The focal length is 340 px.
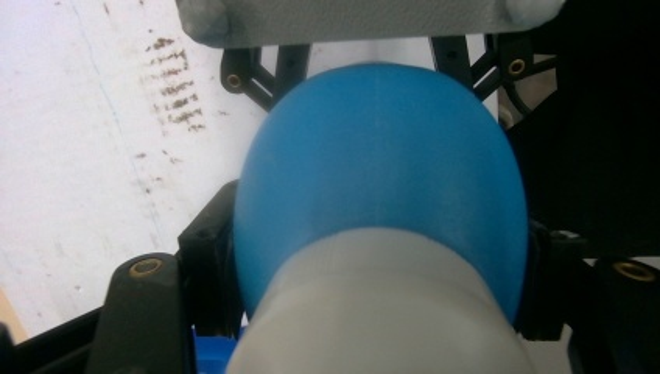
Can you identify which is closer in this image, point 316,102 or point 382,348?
point 382,348

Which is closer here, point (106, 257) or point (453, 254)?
point (453, 254)

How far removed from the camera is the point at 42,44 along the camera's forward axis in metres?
0.27

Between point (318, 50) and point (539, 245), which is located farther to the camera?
point (318, 50)

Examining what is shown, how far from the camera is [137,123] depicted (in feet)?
0.91

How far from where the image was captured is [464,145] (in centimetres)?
7.2

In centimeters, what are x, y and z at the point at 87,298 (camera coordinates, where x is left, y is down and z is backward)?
(25.2, 11.5, -34.9)

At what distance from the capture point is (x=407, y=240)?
0.06m

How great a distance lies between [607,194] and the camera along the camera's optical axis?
0.35 meters

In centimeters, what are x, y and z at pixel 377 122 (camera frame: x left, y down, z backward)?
(-1.0, -1.4, -7.1)

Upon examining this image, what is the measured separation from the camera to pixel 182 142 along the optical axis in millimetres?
279

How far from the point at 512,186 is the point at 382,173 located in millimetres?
31

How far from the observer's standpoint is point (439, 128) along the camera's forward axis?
2.82 inches

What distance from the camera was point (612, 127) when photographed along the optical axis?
0.35 metres

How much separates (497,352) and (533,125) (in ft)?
1.50

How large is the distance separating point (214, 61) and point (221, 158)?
2.97 inches

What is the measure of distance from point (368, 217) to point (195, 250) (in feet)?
0.13

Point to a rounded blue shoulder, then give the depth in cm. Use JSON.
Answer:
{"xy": [382, 170], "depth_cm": 6.9}
